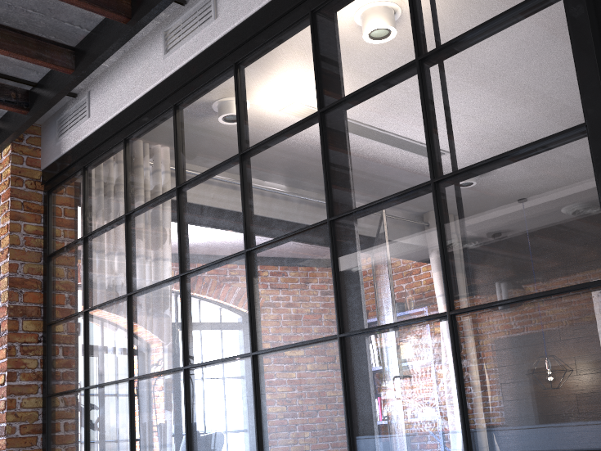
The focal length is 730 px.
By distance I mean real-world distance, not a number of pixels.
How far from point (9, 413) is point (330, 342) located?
215cm

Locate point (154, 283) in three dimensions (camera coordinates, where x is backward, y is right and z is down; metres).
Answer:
(-3.07, -0.62, 0.25)

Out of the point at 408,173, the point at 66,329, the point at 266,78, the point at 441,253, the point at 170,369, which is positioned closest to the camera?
the point at 441,253

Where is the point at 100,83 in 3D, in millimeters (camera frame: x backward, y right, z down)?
(-3655, -1004, -711)

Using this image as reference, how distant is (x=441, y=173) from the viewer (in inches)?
80.6

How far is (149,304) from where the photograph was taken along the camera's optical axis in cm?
310

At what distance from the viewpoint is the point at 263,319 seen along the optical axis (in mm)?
2528

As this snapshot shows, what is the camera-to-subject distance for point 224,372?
2653 millimetres

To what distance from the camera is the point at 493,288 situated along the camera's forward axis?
6.14ft

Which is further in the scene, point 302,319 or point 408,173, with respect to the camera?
point 302,319

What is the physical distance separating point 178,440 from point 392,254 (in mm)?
1266

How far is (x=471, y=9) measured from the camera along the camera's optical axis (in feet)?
6.73

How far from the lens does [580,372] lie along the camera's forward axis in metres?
1.67

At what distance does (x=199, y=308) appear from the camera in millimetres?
2821

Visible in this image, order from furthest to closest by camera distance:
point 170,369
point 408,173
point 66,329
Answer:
point 66,329
point 170,369
point 408,173

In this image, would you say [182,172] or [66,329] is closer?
[182,172]

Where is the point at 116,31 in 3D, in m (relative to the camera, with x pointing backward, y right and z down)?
(-3.10, -0.78, -0.82)

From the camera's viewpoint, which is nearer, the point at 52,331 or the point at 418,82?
the point at 418,82

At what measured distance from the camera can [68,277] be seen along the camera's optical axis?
12.2 ft

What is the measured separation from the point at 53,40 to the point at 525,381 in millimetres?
2607

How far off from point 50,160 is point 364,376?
8.40 feet

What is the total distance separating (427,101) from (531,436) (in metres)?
0.97

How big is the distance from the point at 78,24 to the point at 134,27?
1.27 feet
